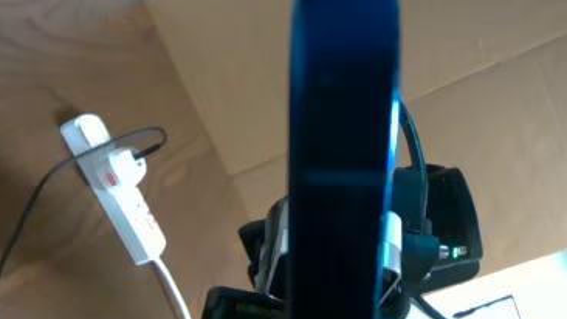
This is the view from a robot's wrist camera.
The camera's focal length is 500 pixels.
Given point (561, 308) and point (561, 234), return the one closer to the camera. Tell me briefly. The nearer one is point (561, 234).
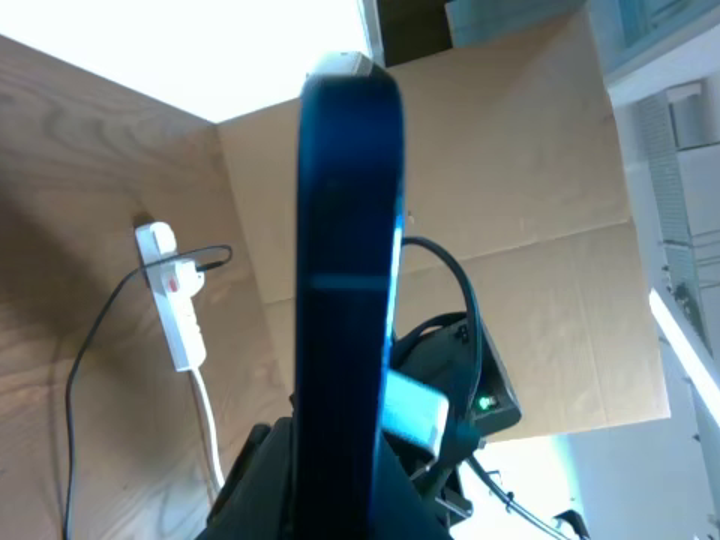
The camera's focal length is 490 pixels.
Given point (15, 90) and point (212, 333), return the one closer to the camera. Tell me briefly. The nearer one is point (15, 90).
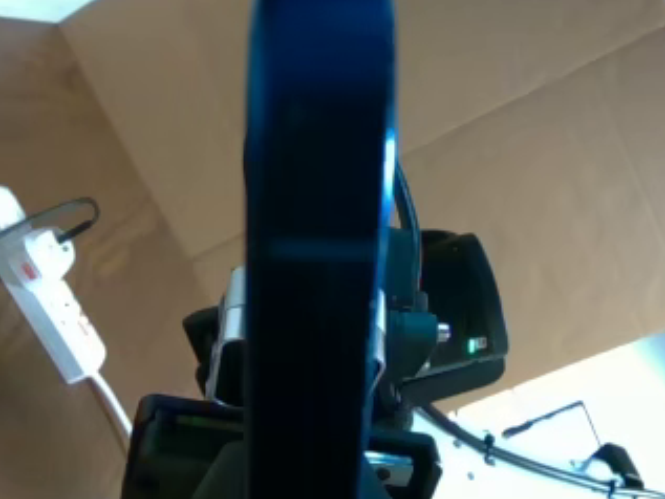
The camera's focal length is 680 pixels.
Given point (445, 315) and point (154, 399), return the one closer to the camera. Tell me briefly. The nearer one is point (154, 399).
